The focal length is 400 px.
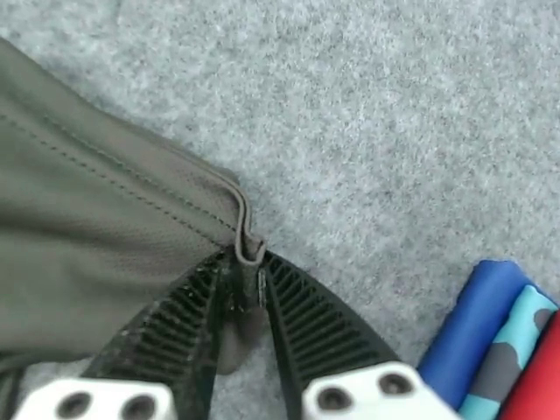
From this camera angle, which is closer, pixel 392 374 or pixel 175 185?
pixel 392 374

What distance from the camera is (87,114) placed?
0.377 ft

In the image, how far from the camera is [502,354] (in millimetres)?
142

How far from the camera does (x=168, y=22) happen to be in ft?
0.42

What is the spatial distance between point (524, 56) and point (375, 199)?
0.306 feet

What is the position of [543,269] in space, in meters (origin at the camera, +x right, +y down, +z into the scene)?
(0.118, 0.028, 0.174)

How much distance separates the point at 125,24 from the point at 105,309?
0.09 m

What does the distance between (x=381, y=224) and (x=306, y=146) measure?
42 mm

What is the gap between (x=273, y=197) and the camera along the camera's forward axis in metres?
0.14

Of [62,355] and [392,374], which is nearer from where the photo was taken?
[392,374]

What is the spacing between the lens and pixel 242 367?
0.446 ft

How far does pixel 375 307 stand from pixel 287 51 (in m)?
0.10

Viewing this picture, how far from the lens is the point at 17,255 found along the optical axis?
0.374ft

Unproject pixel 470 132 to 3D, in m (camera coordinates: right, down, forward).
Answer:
(0.079, -0.030, 0.162)

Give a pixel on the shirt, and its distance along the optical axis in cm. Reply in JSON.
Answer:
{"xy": [87, 237], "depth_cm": 11.8}

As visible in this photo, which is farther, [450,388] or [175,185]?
[450,388]

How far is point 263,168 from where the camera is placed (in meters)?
0.14

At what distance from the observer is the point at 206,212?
12.7 centimetres
